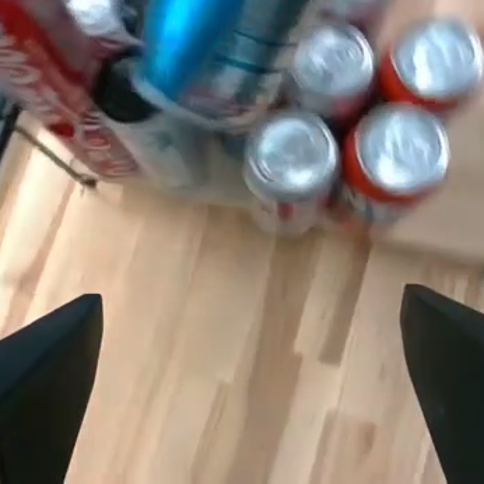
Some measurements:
Going by the photo, to move the blue can at 224,24 to where the red can at 432,65 is, would you go right or left?
Options: right | left
right
Which is it for the red can at 432,65 to reach the blue can at 224,24: farther from the camera, or closer to it?
Options: closer | farther
closer
Should the gripper go down or up in the frame to widen its gap from the red can at 432,65?
Options: up | down
down
